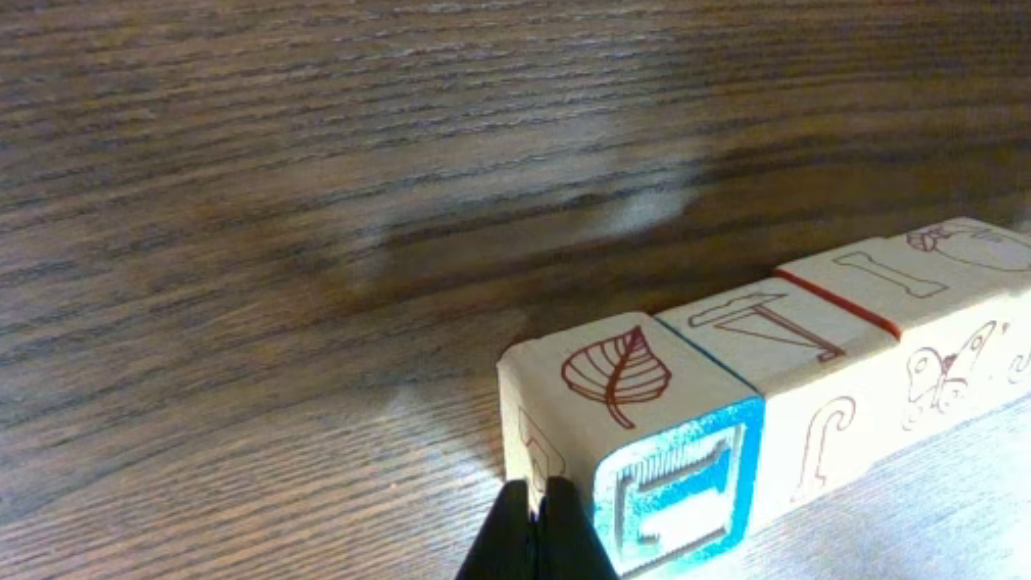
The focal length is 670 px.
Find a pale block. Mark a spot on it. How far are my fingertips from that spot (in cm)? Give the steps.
Where the fingertips would meet: at (536, 513), depth ~ 9.5 cm
Pale block: at (629, 419), depth ~ 9.2 cm
Forward = object depth - fingertip depth = 9.2 - 9.5 = -0.3 cm
Right of the fingertips ~ 1.3 cm
Down from the fingertips ~ -1.4 cm
Total distance = sqrt(forward**2 + right**2 + down**2) = sqrt((-0.3)**2 + 1.3**2 + (-1.4)**2) = 1.9 cm
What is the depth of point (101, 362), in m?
0.083
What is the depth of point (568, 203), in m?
0.106
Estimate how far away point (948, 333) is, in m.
0.115
